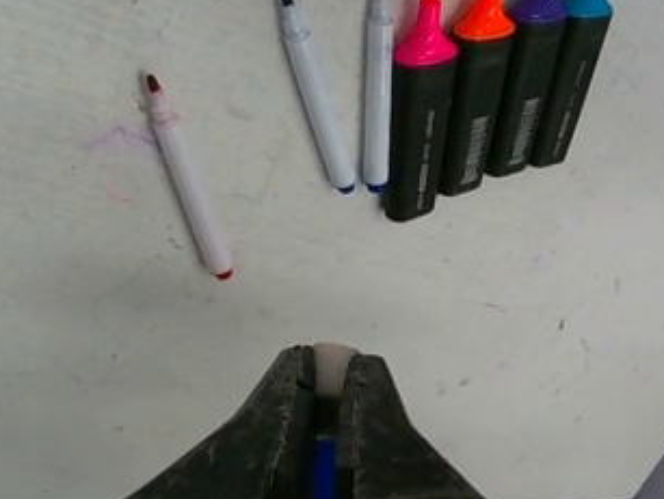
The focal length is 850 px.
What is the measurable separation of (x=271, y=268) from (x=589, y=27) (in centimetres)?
16.5

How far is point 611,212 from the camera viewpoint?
466 millimetres

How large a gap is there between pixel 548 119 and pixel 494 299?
4.38 inches

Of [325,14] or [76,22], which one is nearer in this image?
[76,22]

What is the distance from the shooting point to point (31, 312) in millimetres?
296

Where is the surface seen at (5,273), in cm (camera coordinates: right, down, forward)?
(-10.7, 0.8, 28.3)

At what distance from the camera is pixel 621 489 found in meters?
0.708

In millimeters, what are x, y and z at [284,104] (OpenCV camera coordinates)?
(-17, -52, 307)

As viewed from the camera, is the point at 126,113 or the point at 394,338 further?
the point at 394,338

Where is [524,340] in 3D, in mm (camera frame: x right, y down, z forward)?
(112, 53, 487)

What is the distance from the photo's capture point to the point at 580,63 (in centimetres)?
36.0

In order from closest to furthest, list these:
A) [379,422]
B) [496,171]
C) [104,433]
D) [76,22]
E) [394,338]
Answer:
[379,422], [76,22], [104,433], [496,171], [394,338]

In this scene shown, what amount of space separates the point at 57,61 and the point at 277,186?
0.099m

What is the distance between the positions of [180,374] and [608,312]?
294 millimetres

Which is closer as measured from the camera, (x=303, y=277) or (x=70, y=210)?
(x=70, y=210)

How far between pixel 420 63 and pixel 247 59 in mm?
65

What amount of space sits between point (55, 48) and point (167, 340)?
12.8 centimetres

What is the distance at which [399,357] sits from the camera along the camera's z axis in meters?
0.427

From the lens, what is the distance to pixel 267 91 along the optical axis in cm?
30.1

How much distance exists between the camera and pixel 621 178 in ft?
1.484

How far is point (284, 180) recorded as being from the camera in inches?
12.84

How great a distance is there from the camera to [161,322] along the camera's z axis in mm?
330

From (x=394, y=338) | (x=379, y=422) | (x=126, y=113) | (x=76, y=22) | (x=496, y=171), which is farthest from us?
(x=394, y=338)
